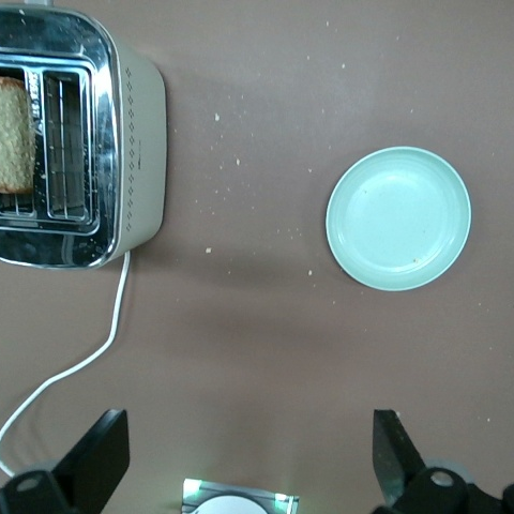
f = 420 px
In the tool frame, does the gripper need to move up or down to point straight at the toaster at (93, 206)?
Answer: up
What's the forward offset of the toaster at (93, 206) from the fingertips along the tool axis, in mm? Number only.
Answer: 256
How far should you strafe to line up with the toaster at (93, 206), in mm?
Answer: 174 to the left
